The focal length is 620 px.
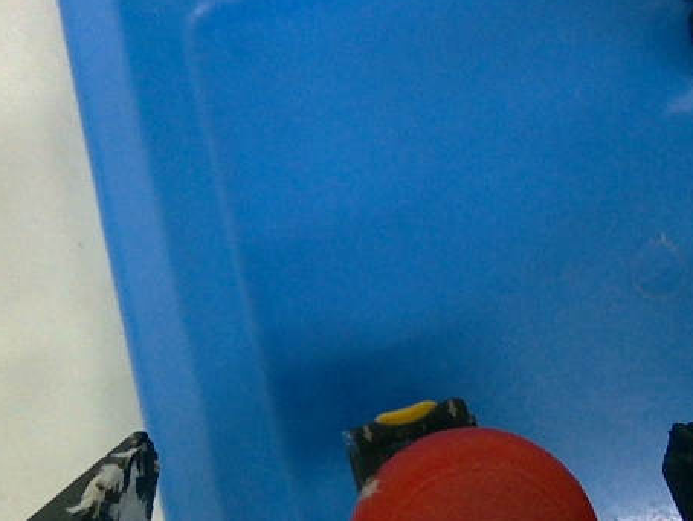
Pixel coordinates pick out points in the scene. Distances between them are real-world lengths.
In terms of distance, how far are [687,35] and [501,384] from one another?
112mm

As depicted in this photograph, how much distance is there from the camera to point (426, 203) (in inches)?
6.56

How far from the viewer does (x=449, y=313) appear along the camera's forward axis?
160 mm

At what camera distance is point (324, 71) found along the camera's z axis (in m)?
0.174

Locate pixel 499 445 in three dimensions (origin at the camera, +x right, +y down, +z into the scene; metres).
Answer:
(0.022, 0.027, 0.086)

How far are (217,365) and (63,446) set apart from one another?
0.049 metres

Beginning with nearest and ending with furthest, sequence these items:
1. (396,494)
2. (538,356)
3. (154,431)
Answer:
(396,494)
(154,431)
(538,356)

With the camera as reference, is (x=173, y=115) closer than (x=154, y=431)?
No

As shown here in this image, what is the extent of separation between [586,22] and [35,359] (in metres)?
0.175

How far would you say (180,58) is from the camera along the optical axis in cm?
17.3

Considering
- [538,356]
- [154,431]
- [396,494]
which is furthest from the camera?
[538,356]

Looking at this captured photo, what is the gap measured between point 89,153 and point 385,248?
74mm

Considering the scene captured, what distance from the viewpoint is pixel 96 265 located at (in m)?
0.166

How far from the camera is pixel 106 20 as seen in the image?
0.150 meters

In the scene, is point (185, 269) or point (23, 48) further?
point (23, 48)

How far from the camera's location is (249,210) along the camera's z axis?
0.166m

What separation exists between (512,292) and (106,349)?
107 mm

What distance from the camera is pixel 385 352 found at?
158 millimetres

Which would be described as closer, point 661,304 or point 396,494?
point 396,494

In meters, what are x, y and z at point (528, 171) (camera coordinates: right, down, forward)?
(0.049, -0.024, 0.168)

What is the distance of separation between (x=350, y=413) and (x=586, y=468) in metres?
0.062

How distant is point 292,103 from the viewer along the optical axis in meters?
0.172

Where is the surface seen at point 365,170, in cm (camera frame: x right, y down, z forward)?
(0.5, -2.4, 16.8)
